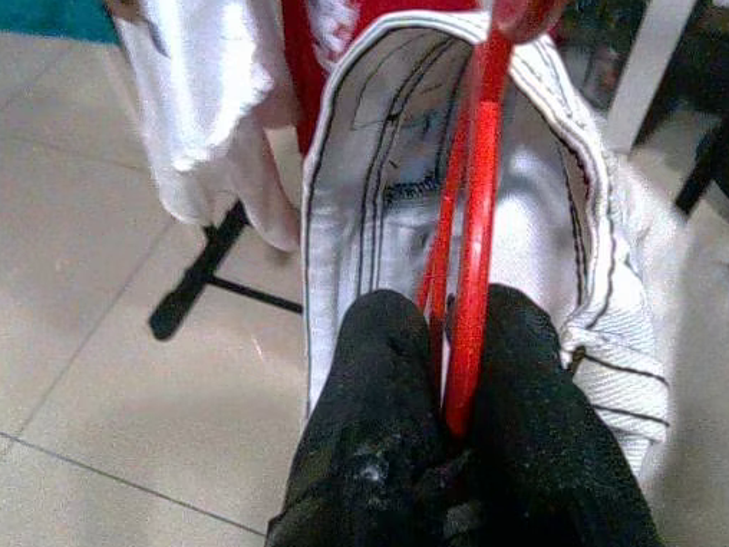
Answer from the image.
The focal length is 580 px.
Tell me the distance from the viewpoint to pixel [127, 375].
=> It's about 34.3 in away.
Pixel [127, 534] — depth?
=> Roughly 29.4 in.
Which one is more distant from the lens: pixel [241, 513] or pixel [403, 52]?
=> Pixel [241, 513] is the farther one.
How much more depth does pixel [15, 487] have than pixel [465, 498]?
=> Pixel [15, 487] is 28.6 in farther back.
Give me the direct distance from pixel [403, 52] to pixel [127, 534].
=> My estimate is 31.1 in.
